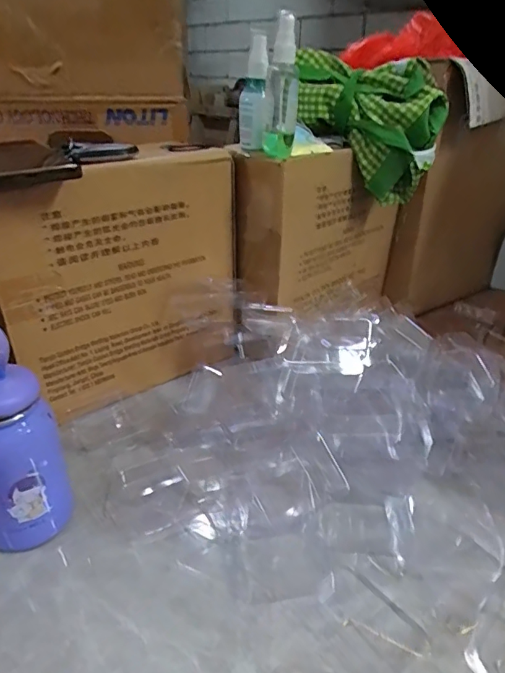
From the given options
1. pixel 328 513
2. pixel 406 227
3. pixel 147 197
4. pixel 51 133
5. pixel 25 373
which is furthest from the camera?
pixel 406 227

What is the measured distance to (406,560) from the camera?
399 millimetres

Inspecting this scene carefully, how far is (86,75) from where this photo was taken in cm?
66.2

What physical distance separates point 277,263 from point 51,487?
1.136ft

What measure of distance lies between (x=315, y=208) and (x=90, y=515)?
42.6 cm

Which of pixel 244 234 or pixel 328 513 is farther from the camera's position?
pixel 244 234

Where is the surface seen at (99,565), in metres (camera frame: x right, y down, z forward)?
(-0.127, 0.191, 0.394)

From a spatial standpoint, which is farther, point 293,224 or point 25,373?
point 293,224

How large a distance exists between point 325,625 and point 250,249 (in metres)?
0.409

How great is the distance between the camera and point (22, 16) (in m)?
0.603

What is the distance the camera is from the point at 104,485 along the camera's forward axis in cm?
47.2

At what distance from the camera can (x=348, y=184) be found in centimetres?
61.6

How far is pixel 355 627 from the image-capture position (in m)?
0.351

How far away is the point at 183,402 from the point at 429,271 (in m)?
0.501

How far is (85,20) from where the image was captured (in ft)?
2.114

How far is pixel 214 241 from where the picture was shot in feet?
1.917

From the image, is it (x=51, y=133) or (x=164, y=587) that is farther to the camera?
(x=51, y=133)

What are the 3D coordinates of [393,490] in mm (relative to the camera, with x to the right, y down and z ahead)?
(134, 146, 449)

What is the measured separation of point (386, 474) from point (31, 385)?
328 millimetres

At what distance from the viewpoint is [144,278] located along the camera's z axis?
0.545m

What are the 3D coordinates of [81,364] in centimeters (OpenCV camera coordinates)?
(-19.5, 3.2, 53.9)

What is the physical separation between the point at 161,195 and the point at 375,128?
0.888 ft

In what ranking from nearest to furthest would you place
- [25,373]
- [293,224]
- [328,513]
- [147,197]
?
[25,373] < [328,513] < [147,197] < [293,224]
